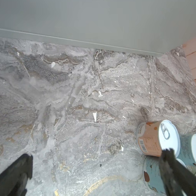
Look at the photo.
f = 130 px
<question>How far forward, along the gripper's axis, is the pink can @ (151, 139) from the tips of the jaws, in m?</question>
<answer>0.139 m</answer>
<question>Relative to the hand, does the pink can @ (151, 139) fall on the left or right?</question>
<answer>Right</answer>
